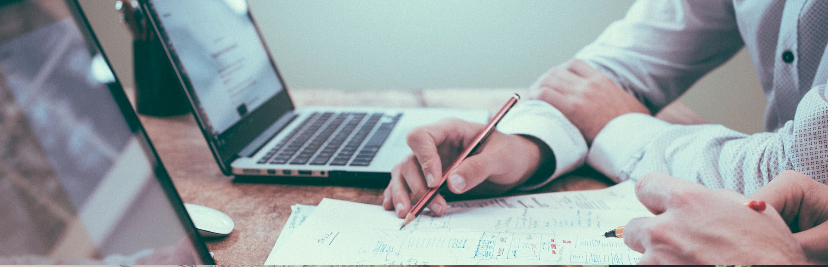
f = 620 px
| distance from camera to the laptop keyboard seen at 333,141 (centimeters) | 69 |
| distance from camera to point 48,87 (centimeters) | 36 |
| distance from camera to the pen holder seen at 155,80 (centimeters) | 85 |
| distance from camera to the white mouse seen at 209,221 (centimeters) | 53 |
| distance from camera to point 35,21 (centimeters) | 37 |
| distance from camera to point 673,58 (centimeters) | 81 |
